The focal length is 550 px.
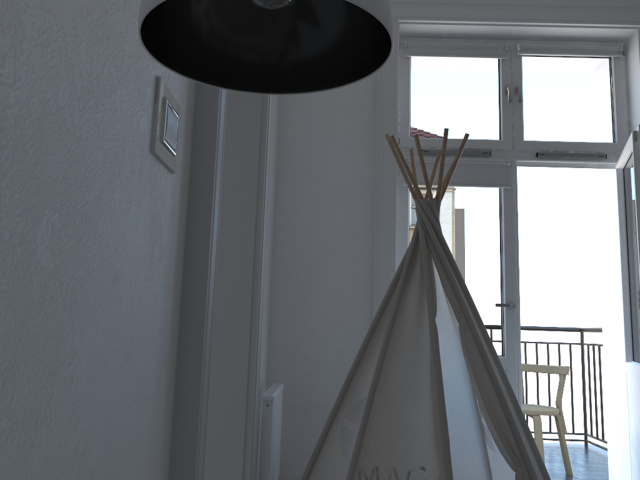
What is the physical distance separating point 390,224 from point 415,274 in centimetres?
74

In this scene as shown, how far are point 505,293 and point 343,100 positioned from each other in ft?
4.28

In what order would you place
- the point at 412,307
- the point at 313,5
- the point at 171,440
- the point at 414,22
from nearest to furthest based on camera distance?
the point at 313,5 < the point at 171,440 < the point at 412,307 < the point at 414,22

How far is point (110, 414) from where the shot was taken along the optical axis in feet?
2.47

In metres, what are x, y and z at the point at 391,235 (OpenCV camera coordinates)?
(0.36, -0.04, 2.75)

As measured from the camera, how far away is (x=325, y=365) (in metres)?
2.70

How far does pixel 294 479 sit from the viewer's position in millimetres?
2619

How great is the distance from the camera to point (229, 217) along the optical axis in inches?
77.9

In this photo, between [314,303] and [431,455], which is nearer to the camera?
[431,455]

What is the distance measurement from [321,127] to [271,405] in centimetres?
148

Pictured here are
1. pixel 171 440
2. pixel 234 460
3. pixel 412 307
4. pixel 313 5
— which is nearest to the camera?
pixel 313 5

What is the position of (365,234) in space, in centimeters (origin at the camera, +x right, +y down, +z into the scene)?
(23, -5, 279)

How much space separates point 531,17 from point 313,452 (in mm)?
2431

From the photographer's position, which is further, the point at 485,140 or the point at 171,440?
the point at 485,140

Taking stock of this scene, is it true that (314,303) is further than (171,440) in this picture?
Yes

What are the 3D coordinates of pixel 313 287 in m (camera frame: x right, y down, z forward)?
(-0.03, 0.21, 2.76)

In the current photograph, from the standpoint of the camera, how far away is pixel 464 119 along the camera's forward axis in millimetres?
3017

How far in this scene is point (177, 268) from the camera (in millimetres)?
1062

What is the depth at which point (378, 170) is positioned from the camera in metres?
2.80

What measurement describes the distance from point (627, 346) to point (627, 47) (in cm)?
161

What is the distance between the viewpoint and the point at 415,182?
2116 mm

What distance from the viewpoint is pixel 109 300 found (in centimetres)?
74

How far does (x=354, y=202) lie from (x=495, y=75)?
3.58 feet
